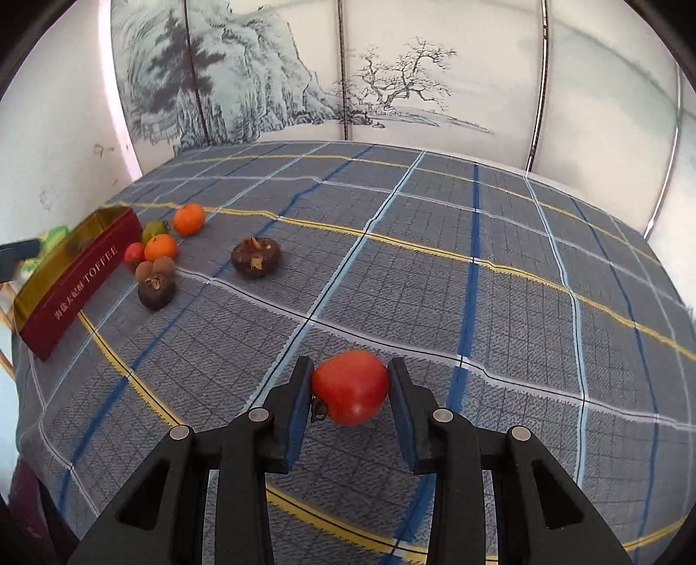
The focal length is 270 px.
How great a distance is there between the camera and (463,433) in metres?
0.067

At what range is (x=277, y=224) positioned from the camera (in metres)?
0.275

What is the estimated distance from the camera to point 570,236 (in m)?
0.261

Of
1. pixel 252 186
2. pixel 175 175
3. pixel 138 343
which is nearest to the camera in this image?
pixel 138 343

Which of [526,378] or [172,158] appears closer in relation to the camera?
[526,378]

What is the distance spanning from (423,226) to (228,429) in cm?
25.2

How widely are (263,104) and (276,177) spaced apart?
463 millimetres

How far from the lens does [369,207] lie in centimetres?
29.5

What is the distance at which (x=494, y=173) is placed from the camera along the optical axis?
0.398 m

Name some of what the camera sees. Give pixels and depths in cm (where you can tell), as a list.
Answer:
- tin (73, 278)
- painted folding screen (391, 87): 51.3 cm
- red tomato-like fruit (350, 386): 10.0 cm
- blue checked tablecloth (435, 283): 20.4 cm

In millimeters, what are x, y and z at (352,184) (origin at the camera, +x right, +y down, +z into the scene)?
(4, -151, 344)

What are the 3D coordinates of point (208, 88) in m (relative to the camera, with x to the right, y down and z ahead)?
(-0.451, -0.663, 0.577)

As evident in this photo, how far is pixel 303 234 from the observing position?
0.851 ft

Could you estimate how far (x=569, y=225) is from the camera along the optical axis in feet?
0.927

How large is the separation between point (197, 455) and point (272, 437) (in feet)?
0.083

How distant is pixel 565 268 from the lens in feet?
0.707

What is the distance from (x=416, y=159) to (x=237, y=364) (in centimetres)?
44.0

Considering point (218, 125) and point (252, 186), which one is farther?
point (218, 125)
